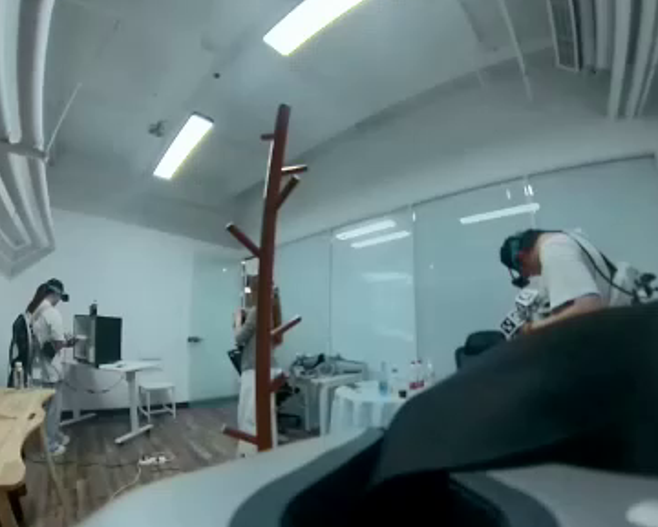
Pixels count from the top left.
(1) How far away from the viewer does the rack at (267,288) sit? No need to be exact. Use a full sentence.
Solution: From the viewpoint of this photo, the rack at (267,288) is 60 cm away.
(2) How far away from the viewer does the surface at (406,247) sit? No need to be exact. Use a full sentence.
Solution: From the viewpoint of this photo, the surface at (406,247) is 272 cm away.
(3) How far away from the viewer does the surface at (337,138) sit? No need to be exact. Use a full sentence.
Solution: From the viewpoint of this photo, the surface at (337,138) is 356 cm away.
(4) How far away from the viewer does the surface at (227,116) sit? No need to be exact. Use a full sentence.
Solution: From the viewpoint of this photo, the surface at (227,116) is 304 cm away.
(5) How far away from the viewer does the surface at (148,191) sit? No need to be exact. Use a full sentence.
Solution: From the viewpoint of this photo, the surface at (148,191) is 401 cm away.
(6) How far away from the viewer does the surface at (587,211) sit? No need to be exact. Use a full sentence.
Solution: From the viewpoint of this photo, the surface at (587,211) is 163 cm away.
